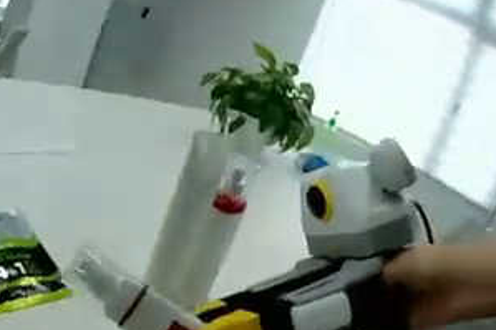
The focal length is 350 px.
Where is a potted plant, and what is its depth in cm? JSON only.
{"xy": [264, 100], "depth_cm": 102.5}
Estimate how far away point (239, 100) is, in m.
1.069
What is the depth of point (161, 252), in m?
0.300
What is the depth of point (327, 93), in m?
2.482
